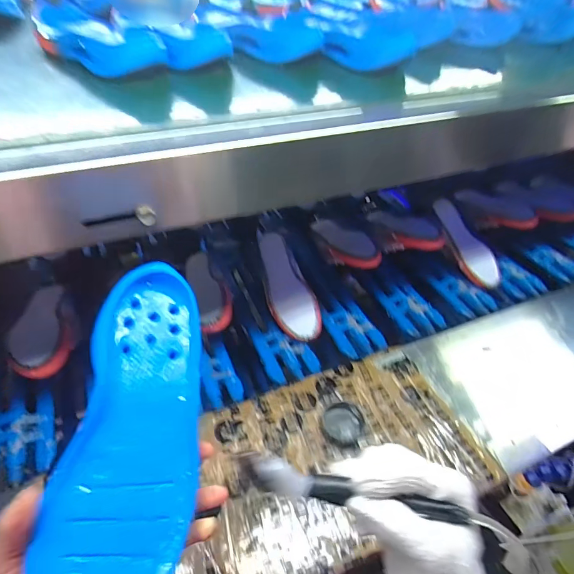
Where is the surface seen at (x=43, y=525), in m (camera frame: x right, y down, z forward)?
(-0.149, 0.146, 0.240)

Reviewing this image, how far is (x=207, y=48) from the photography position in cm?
47.8

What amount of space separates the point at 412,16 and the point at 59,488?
0.786 m

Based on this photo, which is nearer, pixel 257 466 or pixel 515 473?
pixel 257 466

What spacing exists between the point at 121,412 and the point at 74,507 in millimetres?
63

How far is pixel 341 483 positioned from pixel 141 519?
0.456ft

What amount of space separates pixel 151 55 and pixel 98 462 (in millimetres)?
440

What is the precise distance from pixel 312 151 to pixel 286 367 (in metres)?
0.591

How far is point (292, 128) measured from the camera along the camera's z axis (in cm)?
38.5

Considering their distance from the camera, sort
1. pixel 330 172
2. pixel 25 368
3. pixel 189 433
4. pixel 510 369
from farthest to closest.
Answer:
pixel 510 369, pixel 330 172, pixel 25 368, pixel 189 433

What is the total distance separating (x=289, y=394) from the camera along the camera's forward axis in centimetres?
59.7

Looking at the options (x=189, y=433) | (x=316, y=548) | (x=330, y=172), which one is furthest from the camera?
(x=330, y=172)

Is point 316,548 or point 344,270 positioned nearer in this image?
point 316,548

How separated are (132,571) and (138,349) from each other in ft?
0.484

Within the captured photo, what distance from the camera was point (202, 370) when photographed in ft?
2.127

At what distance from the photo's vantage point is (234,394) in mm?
636

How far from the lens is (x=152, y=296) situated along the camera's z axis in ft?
1.107

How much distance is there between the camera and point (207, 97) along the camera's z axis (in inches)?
19.96

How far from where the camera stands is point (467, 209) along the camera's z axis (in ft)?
3.299

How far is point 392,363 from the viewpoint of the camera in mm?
656

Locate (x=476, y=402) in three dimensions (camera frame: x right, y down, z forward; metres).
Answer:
(0.748, 0.459, 1.549)

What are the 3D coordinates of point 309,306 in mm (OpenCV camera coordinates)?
(42, 36, 713)
